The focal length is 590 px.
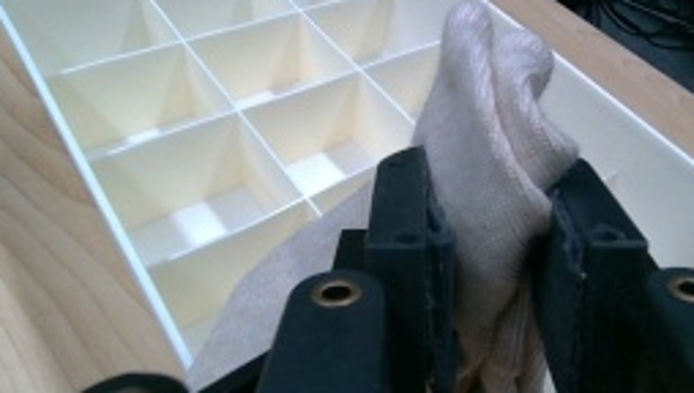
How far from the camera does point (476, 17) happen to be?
9.0cm

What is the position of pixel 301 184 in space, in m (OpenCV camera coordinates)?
(-0.021, -0.006, 0.302)

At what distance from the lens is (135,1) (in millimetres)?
322

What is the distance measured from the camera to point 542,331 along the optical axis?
0.289 feet

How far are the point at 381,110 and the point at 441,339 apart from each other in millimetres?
208

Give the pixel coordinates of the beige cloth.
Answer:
(484,137)

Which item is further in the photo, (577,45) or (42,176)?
(577,45)

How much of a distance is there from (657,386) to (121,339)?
0.726ft

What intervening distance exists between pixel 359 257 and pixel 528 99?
35mm

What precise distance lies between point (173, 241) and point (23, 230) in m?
0.063

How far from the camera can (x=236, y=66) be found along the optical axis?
0.317m

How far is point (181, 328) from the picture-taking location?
0.248m

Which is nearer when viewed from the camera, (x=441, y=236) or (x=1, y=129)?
(x=441, y=236)

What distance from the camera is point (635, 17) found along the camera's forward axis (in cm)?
170.7

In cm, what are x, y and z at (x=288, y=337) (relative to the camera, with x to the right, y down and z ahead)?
(-0.6, 1.5, 6.4)

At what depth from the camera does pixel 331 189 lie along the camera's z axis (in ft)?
0.788

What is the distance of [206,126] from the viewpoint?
259 millimetres

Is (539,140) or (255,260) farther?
(255,260)
